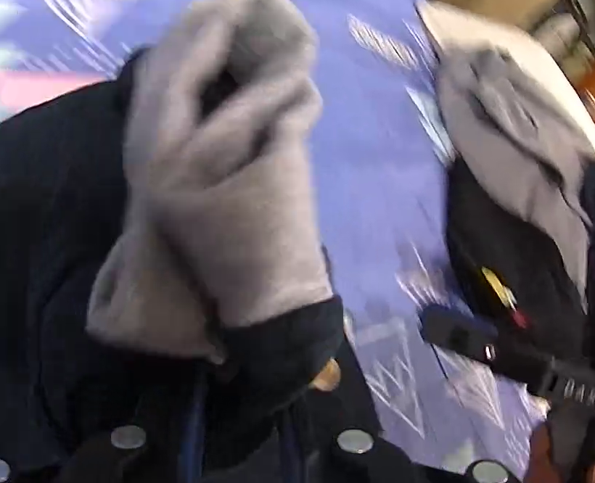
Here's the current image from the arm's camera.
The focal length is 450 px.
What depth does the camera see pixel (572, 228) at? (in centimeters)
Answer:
Roughly 60.9 cm from the viewpoint.
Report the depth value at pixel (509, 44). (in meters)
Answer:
The depth is 0.872 m.
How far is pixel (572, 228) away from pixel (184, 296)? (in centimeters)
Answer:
About 70.1 cm apart.
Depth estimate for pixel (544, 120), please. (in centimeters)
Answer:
Approximately 65.5 cm.
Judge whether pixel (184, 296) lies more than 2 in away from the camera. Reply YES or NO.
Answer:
YES
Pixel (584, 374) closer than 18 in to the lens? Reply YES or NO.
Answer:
YES
